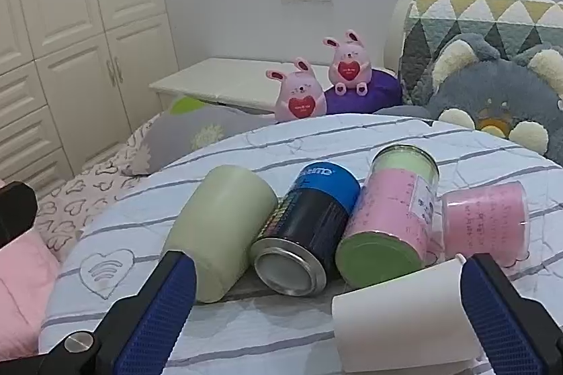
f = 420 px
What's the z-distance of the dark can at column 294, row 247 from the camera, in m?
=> 0.292 meters, roughly.
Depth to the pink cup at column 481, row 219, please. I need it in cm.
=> 30.4 centimeters from the camera.
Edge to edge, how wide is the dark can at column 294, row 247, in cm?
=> About 5.6 centimeters.
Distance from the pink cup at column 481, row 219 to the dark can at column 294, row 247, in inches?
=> It's about 5.7 inches.
